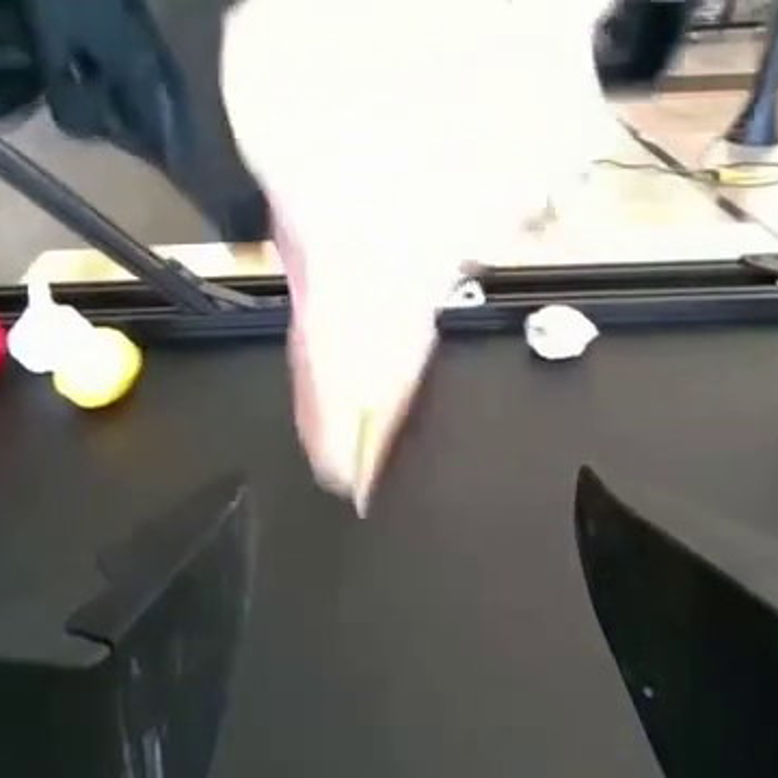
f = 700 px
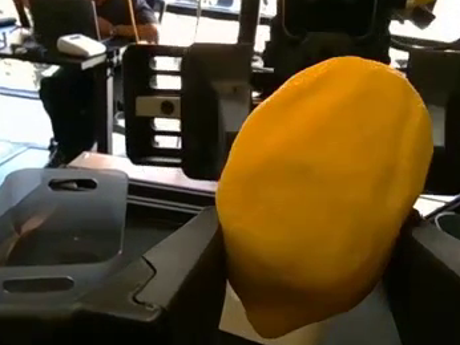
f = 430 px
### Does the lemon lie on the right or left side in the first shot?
left

